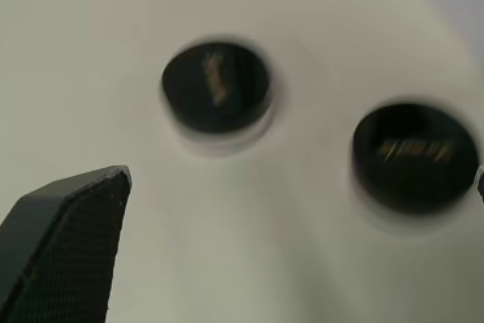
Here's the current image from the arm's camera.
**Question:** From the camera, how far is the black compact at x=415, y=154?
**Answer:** Looks like 21cm.

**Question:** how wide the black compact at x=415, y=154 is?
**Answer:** 5cm

